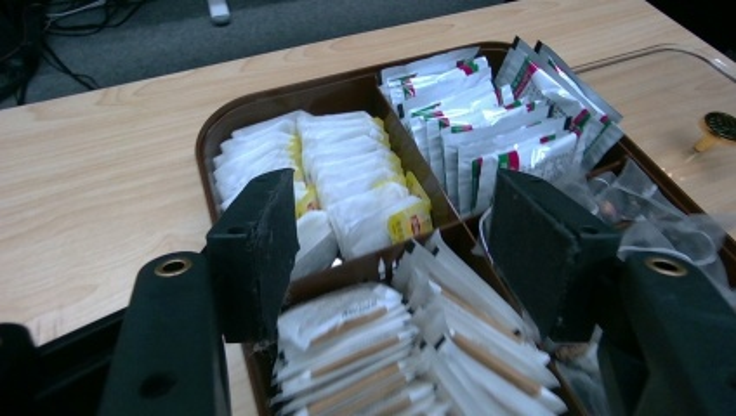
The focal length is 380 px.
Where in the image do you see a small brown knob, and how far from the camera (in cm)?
(717,129), 29.1 cm

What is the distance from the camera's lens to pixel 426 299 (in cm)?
18.9

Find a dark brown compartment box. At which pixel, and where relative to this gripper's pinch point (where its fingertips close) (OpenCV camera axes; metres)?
[228,111], offset (-0.098, -0.067, 0.124)

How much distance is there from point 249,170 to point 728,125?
365 millimetres

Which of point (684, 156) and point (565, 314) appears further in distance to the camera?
point (684, 156)

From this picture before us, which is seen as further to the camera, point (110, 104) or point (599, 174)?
point (110, 104)

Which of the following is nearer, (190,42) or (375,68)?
(375,68)

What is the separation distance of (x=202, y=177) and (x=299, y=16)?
5.163ft

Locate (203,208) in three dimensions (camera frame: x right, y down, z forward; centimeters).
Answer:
(-11.5, 0.1, 26.7)

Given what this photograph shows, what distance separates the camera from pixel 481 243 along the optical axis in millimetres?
199

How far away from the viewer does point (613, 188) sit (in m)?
0.221

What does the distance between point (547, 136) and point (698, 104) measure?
24.2cm

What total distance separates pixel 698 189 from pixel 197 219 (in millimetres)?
388

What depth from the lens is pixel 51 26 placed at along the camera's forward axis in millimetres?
1429

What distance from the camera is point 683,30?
42.5cm

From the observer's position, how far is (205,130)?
0.735 ft

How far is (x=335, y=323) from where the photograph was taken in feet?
0.584

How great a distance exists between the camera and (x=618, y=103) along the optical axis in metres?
0.351

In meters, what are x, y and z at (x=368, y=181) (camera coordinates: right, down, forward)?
(0.002, -0.017, 0.241)
